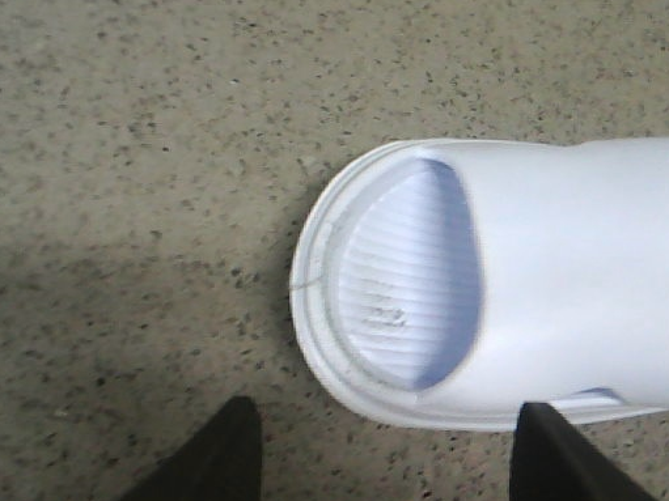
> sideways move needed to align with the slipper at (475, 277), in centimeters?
right by 2.5
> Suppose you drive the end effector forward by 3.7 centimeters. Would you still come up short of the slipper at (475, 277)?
yes
